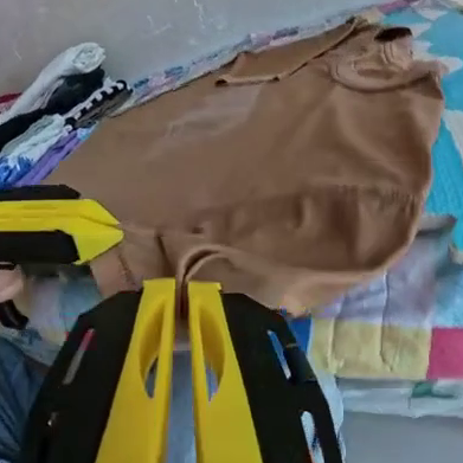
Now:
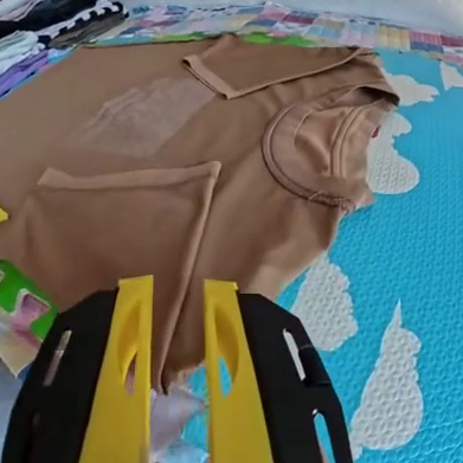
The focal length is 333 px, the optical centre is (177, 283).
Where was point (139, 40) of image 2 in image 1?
[157, 95]
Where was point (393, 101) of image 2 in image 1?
[407, 33]
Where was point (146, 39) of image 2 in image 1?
[164, 92]
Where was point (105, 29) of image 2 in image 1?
[119, 104]
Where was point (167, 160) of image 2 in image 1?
[267, 118]
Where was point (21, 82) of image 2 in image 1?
[62, 160]
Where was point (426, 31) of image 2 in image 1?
[390, 0]
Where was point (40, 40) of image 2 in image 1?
[67, 122]
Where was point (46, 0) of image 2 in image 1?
[62, 85]
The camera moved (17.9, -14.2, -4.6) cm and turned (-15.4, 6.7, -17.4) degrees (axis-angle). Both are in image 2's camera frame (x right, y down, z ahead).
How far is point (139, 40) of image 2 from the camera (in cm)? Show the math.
Same point in image 1: (157, 95)
Lens distortion: too large to triangulate
Depth by eye ≈ 84.8 cm
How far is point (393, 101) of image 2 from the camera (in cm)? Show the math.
Same point in image 1: (407, 33)
Lens distortion: too large to triangulate
Depth by eye ≈ 40.2 cm
